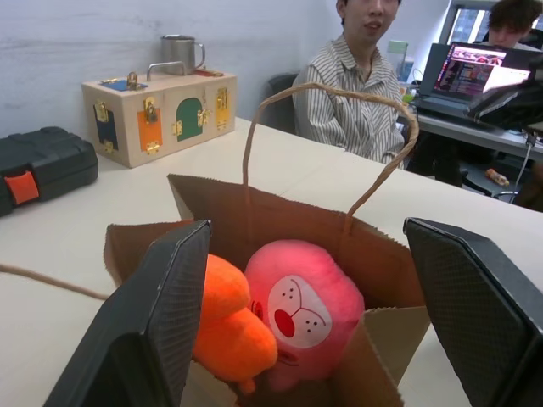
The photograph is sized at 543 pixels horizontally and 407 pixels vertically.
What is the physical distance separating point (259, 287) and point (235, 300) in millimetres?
52

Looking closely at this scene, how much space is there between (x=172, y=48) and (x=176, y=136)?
0.778ft

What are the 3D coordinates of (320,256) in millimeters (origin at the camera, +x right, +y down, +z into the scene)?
(39, 39, 258)

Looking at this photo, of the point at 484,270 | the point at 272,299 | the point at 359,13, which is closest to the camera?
the point at 484,270

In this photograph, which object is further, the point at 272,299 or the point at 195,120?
the point at 195,120

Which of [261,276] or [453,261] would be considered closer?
[453,261]

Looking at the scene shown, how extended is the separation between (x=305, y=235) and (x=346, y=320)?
7.7 centimetres

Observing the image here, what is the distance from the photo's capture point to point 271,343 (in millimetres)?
223

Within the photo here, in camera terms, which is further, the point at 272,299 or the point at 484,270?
the point at 272,299

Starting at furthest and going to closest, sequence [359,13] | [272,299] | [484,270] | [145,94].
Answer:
[359,13] → [145,94] → [272,299] → [484,270]

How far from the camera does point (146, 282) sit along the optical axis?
65 millimetres

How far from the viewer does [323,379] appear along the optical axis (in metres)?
0.272

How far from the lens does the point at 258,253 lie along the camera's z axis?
28.1 centimetres

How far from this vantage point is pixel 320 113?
97.2cm

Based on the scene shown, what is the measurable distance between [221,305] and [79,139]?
0.538 meters

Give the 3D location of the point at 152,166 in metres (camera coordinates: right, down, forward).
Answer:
(-0.236, -0.078, 0.680)

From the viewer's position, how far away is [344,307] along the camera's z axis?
0.768 ft

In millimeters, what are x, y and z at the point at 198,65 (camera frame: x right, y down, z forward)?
(-181, -356, 854)

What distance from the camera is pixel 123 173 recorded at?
2.109 feet

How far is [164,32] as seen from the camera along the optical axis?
0.830m

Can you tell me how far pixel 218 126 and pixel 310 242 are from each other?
0.649 m

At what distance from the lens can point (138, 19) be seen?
2.509ft

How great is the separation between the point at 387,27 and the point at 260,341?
1.012 metres
